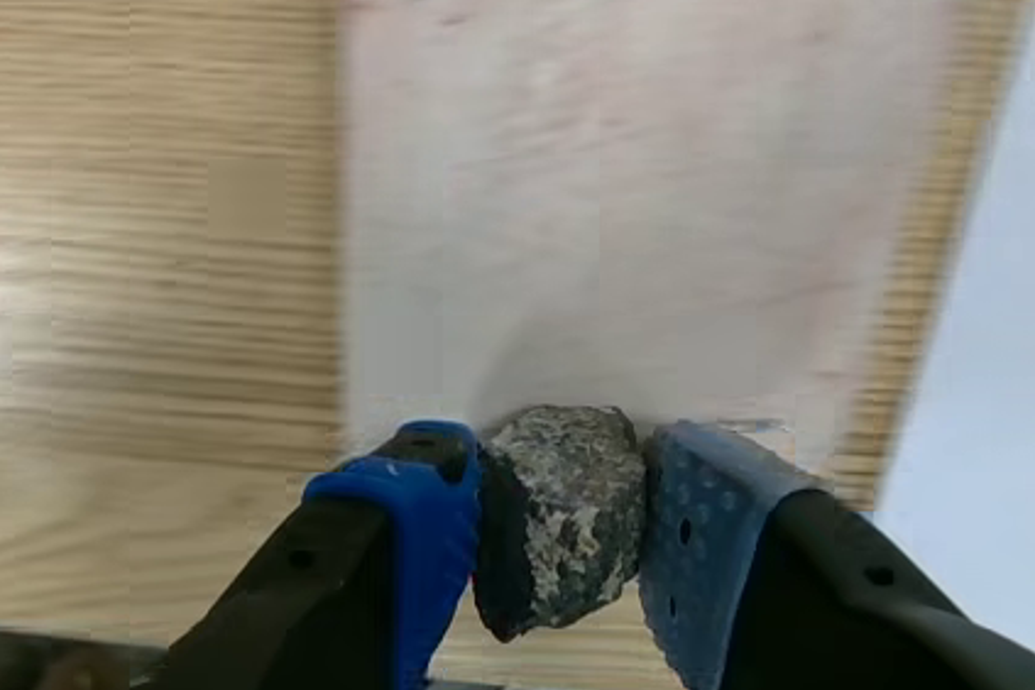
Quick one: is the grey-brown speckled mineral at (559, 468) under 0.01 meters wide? no
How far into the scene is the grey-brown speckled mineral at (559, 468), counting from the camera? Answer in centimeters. 14.6 centimeters
